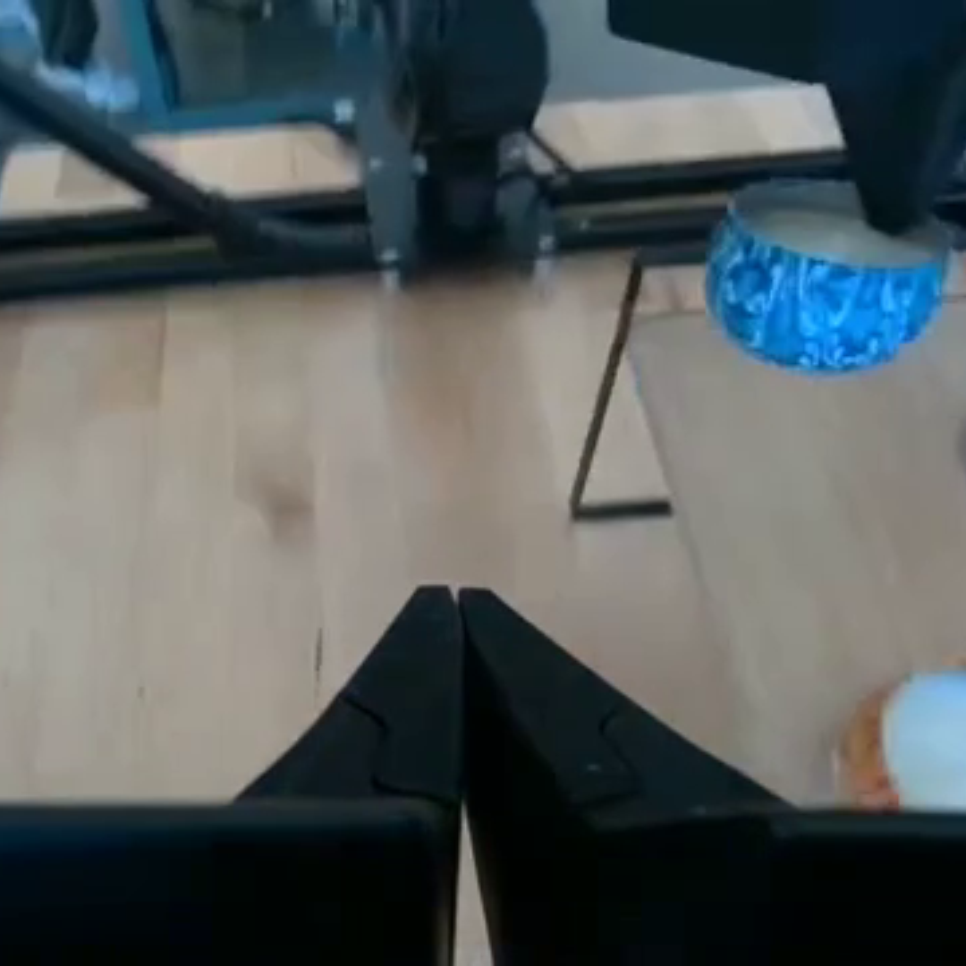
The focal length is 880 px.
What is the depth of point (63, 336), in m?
0.584
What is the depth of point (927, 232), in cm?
23.4
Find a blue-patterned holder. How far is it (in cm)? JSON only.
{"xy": [822, 309], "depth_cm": 22.6}
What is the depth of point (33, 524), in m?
0.492
